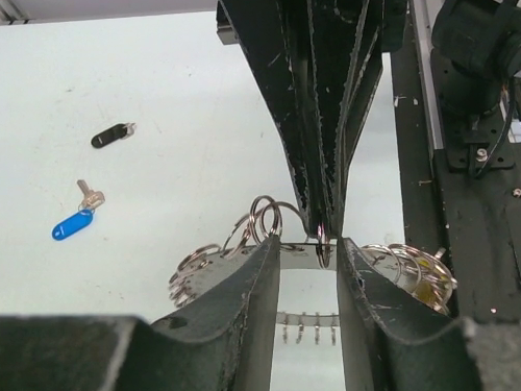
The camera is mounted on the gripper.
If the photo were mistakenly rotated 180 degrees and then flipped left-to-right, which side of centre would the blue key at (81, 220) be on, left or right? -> left
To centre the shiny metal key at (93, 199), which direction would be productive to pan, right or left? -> left
